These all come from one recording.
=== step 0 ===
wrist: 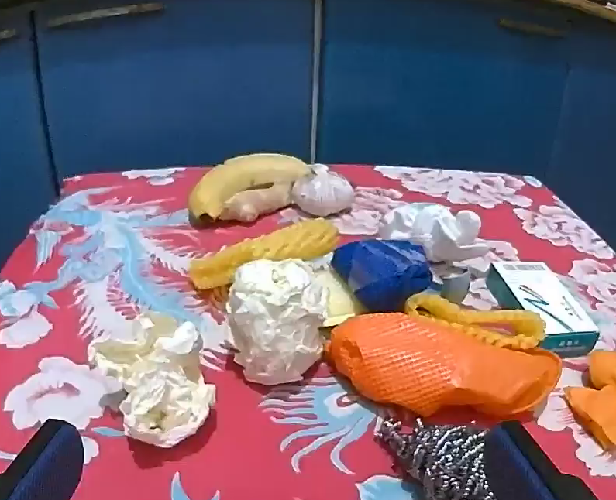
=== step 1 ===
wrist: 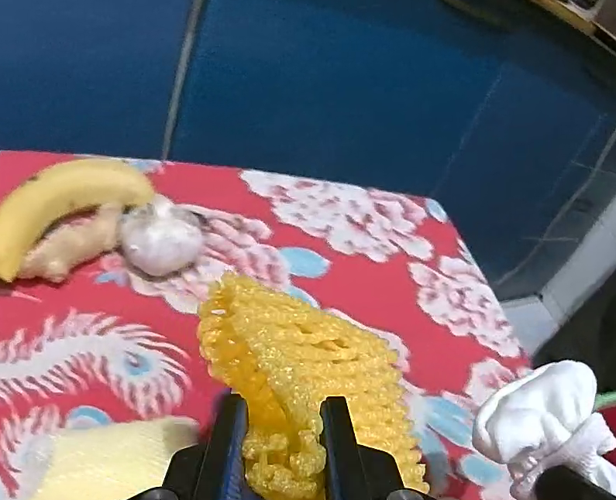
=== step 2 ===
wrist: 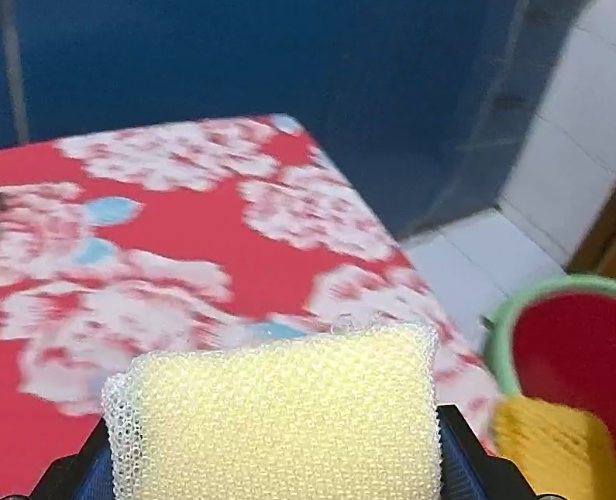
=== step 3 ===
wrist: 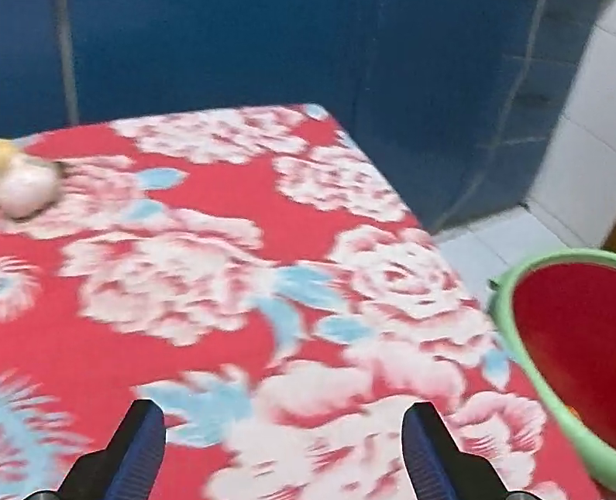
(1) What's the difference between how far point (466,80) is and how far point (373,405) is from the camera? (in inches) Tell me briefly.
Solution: Relative to point (373,405), point (466,80) is further back by 26.0 in.
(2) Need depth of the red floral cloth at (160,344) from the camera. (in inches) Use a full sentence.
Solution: The camera depth at the red floral cloth at (160,344) is 9.8 in.
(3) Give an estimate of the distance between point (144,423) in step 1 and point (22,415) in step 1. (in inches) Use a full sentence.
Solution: Measured in 3D, the distance from point (144,423) in step 1 to point (22,415) in step 1 is 2.7 in.
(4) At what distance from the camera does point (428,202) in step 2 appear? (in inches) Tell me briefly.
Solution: The camera depth at point (428,202) in step 2 is 45.0 in.
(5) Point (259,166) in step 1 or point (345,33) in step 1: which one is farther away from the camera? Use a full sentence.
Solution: Seen from the camera, of point (259,166) in step 1 and point (345,33) in step 1 the further one is point (259,166) in step 1.
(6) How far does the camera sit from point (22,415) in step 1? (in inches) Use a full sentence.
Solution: The estimated depth of point (22,415) in step 1 from the camera is 7.9 in.
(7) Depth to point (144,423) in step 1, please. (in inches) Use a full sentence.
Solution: The range from the camera to point (144,423) in step 1 is 8.1 in.
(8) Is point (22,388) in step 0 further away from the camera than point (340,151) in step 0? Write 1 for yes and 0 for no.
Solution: 0
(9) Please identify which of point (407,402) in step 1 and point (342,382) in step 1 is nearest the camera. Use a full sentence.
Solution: Between point (407,402) in step 1 and point (342,382) in step 1, the lens is nearest to point (342,382) in step 1.
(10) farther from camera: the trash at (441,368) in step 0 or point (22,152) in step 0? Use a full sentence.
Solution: Seen from the camera, of the trash at (441,368) in step 0 and point (22,152) in step 0 the further one is point (22,152) in step 0.
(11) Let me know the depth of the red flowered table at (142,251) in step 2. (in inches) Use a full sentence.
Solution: The z-distance from the camera to the red flowered table at (142,251) in step 2 is 11.2 in.
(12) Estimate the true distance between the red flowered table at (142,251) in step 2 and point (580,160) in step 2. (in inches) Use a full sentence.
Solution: Measured in 3D, the distance from the red flowered table at (142,251) in step 2 to point (580,160) in step 2 is 48.8 in.
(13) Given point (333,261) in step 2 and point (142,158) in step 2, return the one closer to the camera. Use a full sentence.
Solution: When point (333,261) in step 2 and point (142,158) in step 2 are compared by distance to the camera, the closer is point (333,261) in step 2.
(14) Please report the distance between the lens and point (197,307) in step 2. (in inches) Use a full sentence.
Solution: Seen from the camera, point (197,307) in step 2 lies at a depth of 10.2 in.
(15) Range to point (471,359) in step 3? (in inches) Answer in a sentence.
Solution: The camera's distance to point (471,359) in step 3 comes out to 10.6 in.
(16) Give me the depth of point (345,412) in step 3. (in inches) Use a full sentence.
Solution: Relative to the camera, point (345,412) in step 3 sits at a depth of 9.2 in.
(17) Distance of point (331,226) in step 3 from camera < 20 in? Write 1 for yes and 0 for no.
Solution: 1
